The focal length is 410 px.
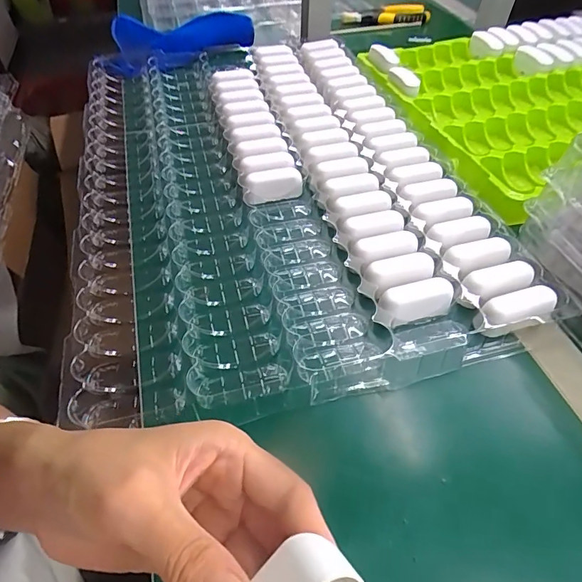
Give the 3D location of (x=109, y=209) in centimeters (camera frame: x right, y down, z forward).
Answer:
(-18.6, -8.4, 42.0)

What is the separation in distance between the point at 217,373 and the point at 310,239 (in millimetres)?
167

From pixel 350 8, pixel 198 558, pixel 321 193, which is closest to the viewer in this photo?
pixel 198 558

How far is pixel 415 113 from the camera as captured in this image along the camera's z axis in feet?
1.728

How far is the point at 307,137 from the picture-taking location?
0.478 metres

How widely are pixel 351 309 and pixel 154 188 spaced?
257mm

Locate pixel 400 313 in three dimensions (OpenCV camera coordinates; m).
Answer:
(0.087, 0.018, 0.325)

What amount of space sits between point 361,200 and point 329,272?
82mm

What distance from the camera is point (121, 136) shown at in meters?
0.506

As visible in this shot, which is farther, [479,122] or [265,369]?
[479,122]

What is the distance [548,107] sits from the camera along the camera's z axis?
53.3cm

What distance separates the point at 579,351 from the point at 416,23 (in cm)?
69.6

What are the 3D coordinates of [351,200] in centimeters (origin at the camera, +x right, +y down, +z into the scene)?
(6.0, -8.9, 40.1)

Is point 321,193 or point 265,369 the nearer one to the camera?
point 265,369

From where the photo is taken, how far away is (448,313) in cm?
34.1

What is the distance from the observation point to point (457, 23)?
2.647 feet

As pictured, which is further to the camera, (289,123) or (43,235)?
(43,235)

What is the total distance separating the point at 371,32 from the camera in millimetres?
766

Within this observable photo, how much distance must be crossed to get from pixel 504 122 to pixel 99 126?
501 millimetres

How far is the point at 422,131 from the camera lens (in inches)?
19.36

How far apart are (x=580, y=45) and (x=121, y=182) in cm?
72.1

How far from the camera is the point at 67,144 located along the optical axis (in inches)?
42.49

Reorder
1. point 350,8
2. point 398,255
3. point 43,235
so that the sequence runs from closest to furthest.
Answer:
point 398,255
point 350,8
point 43,235
